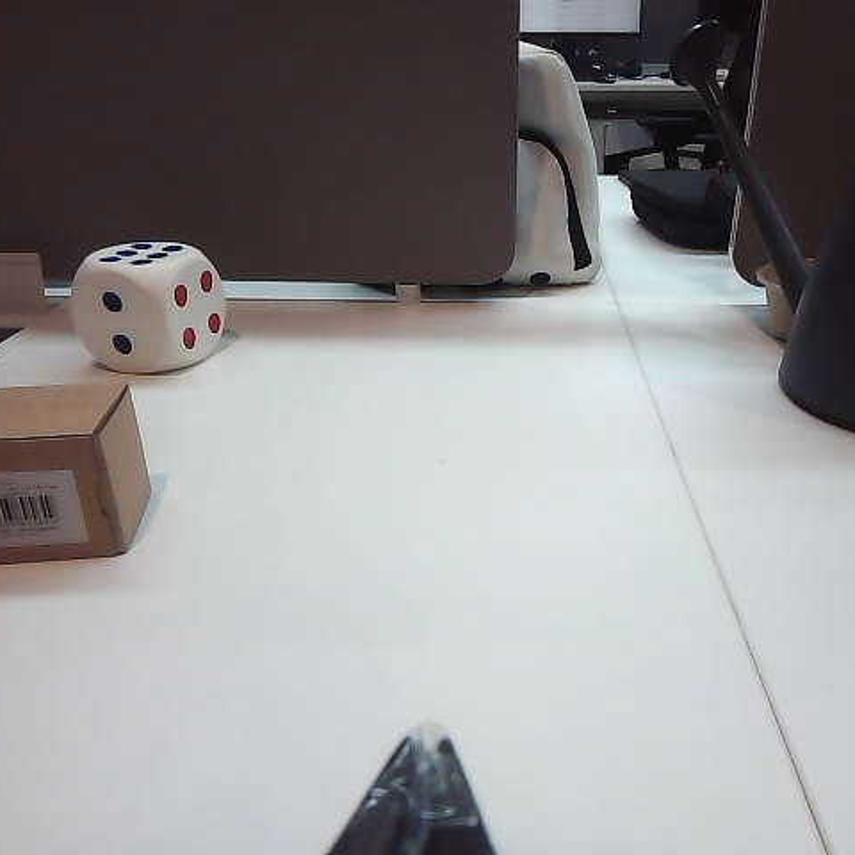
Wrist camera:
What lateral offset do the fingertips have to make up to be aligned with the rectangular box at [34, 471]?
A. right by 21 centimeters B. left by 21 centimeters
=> B.
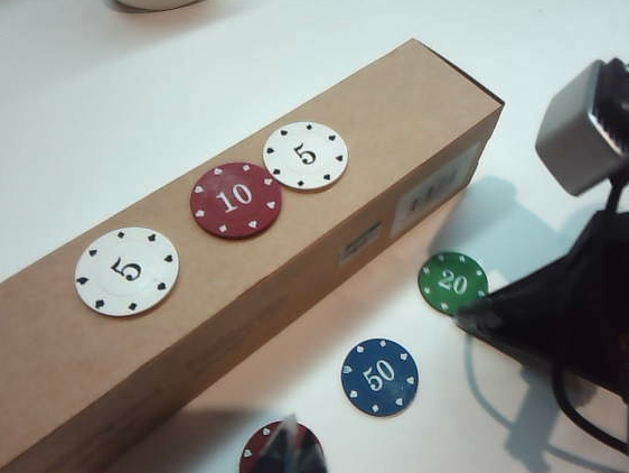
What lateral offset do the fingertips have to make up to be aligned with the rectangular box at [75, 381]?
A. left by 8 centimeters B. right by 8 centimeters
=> A.
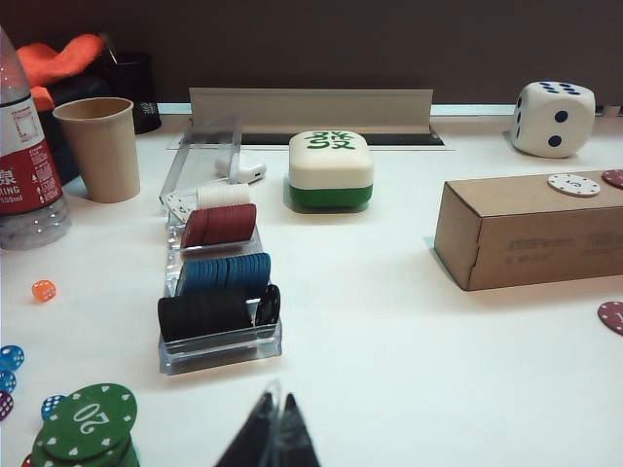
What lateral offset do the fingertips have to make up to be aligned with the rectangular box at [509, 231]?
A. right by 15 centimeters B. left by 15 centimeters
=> A.
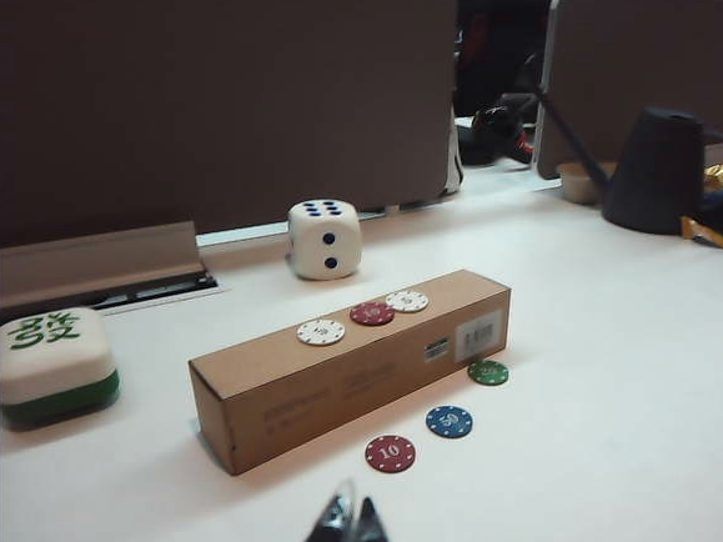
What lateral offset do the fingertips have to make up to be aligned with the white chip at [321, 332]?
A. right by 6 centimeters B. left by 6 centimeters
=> B.
